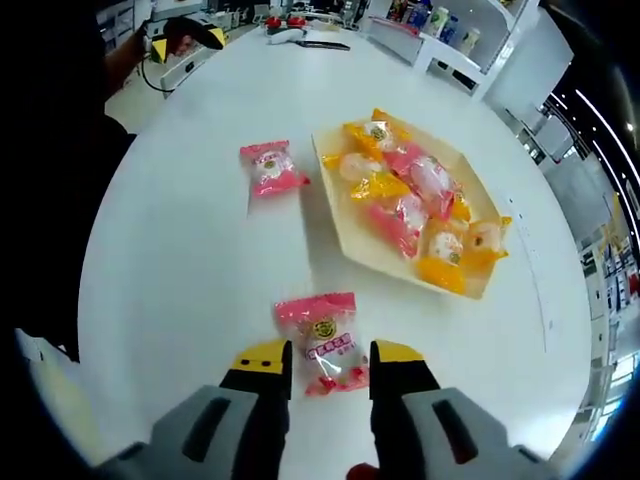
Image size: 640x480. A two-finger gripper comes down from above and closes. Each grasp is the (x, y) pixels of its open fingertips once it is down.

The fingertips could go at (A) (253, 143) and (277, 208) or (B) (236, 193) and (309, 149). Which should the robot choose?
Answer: A

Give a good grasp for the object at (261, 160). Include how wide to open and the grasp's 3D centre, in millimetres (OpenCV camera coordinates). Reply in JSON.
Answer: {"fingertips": [[270, 140], [283, 206]], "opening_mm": 85, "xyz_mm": [-48, -65, 176]}

